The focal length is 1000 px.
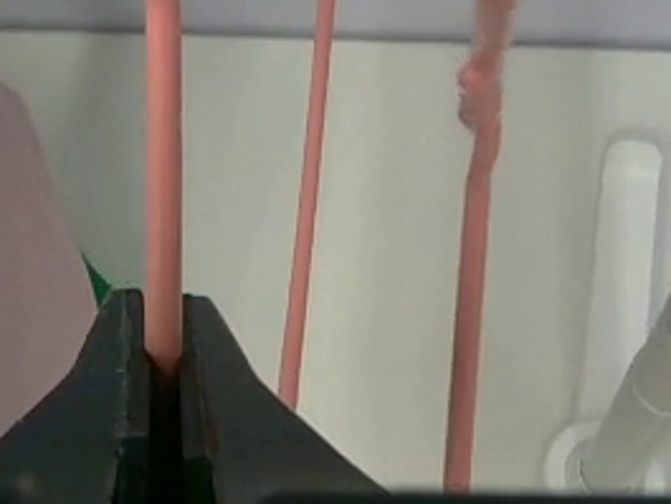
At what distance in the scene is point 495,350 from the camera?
1.871ft

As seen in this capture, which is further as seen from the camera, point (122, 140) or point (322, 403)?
point (122, 140)

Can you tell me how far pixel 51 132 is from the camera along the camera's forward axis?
644 mm

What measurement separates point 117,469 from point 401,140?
0.545 m

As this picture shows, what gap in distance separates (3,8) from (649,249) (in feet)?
1.432

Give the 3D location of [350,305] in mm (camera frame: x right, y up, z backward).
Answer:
(7, -30, -586)

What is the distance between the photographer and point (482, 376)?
566 mm

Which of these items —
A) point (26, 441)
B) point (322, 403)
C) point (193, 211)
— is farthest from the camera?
point (193, 211)

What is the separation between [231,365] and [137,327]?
0.019 meters

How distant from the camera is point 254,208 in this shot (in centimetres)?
61.2

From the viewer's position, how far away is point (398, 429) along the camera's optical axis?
56.1cm

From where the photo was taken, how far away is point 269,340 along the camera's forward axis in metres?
0.583

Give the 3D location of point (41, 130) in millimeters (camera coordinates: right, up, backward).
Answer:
(-198, 82, -646)

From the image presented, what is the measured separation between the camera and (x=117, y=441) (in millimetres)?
88

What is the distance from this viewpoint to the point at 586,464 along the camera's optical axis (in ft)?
1.597

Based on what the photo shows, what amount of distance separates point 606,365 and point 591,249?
0.236 feet

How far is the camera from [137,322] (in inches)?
4.91

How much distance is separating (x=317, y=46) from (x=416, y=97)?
6.9 cm

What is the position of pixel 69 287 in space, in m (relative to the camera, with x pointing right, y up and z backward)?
(-0.120, -0.016, -0.438)

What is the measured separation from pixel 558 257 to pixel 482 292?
0.161 ft

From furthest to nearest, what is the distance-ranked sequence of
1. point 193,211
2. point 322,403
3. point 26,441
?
point 193,211 > point 322,403 > point 26,441
